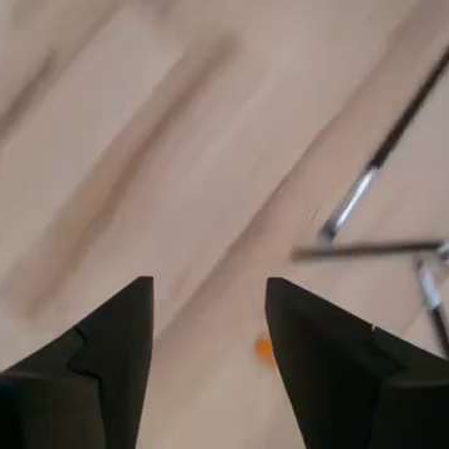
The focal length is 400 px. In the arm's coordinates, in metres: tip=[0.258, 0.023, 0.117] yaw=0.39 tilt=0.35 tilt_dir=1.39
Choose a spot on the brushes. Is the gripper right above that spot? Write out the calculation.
Brushes: pixel (384, 150)
Going straight down, the gripper lands at: (152, 248)
Offset right in the picture ≈ 0.151 m
Offset up in the picture ≈ 0.059 m
Picture right, in the arm's axes = (cos(yaw), sin(yaw)) = (cos(0.39), sin(0.39)) = (0.925, 0.380)
Picture up, in the arm's axes = (-sin(yaw), cos(yaw)) = (-0.380, 0.925)
Move = offset right · picture right + offset up · picture up = 0.151 · (0.925, 0.380) + 0.059 · (-0.380, 0.925) = (0.117, 0.112) m
Goal = tip + move = (0.258, 0.023) + (0.117, 0.112) = (0.375, 0.135) m
Distance to move = √(0.117² + 0.112²) = 0.162 m
Lined up (within 0.02 m)? 0.162 ≥ 0.02, so no
